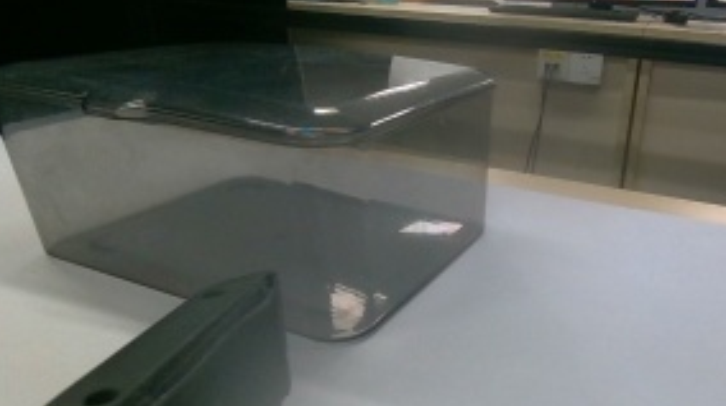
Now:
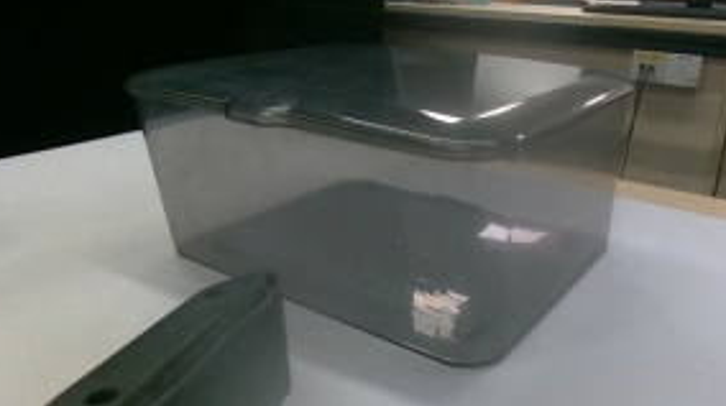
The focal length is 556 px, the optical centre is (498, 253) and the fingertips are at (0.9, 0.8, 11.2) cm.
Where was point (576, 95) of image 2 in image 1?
[438, 87]
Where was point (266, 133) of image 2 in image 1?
[131, 128]
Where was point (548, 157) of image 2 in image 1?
[403, 144]
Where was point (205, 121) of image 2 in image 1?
[66, 117]
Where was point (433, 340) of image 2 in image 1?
[303, 319]
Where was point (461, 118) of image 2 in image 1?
[318, 108]
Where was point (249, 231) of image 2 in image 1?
[125, 228]
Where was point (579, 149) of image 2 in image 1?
[440, 138]
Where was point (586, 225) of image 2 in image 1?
[456, 210]
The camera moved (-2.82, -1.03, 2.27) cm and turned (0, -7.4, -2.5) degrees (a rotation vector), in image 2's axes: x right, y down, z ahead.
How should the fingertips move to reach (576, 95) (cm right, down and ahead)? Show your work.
Same point in image 1: (438, 87)
Lens distortion: small
Corrected for the turn = (438, 87) rotated by (0, 7.4, 2.5) degrees = (517, 87)
Shift in x = 517 - 576 = -59 px
Pixels from centre = 517 - 498 = 19 px
Depth = (focal length · move right - pixels from centre · move ahead) / shift = (556 · (-2.82) - 19 · 2.27) / (-59) = (-1567.92 - 43.13) / (-59) = -1611.05 / (-59) = 27.3 cm
Right of the camera = (x - centre x) · depth / focal length = (576 - 498) · 27.3 / 556 = 3.8 cm
Down from the camera = (y - centre y) · depth / focal length = (95 - 253) · 27.3 / 556 = -7.8 cm
Offset = (right, down, depth) - fingertips = (3.8, -7.8, 27.3) - (0.9, 0.8, 11.2) = (2.9, -8.6, 16.1) cm
Would closing now pinch that exact spot? no
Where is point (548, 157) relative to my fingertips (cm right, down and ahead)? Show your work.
Same point in image 1: (403, 144)
Lens distortion: small
Corrected for the turn = (403, 144) rotated by (0, 7.4, 2.5) degrees = (480, 143)
Shift in x = 480 - 548 = -68 px
Pixels from centre = 480 - 498 = -18 px
Depth = (focal length · move right - pixels from centre · move ahead) / shift = (556 · (-2.82) - (-18) · 2.27) / (-68) = (-1567.92 - (-40.86)) / (-68) = -1527.06 / (-68) = 22.5 cm
Right of the camera = (x - centre x) · depth / focal length = (548 - 498) · 22.5 / 556 = 2.0 cm
Down from the camera = (y - centre y) · depth / focal length = (157 - 253) · 22.5 / 556 = -3.9 cm
Offset = (right, down, depth) - fingertips = (2.0, -3.9, 22.5) - (0.9, 0.8, 11.2) = (1.1, -4.7, 11.3) cm
Would closing now pinch that exact spot? no
